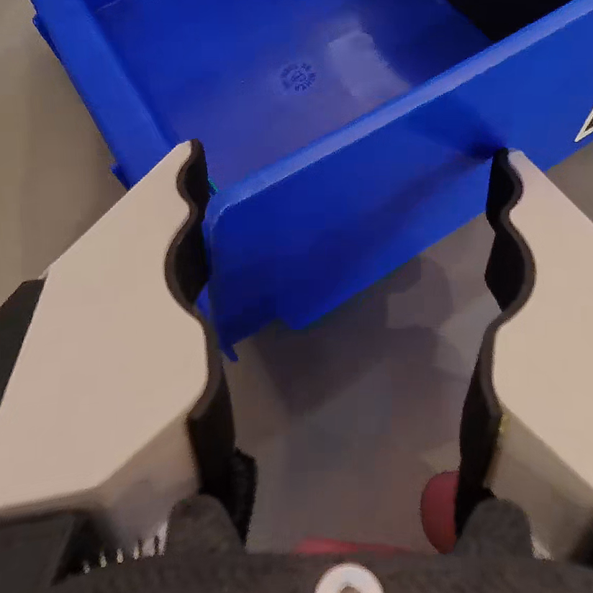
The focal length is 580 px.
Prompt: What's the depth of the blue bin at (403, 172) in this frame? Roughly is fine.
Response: Depth: 13 centimeters.

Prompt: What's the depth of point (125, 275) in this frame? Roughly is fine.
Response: Depth: 9 centimeters.

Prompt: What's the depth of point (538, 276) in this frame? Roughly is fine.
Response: Depth: 9 centimeters.

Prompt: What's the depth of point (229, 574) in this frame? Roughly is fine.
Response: Depth: 6 centimeters.

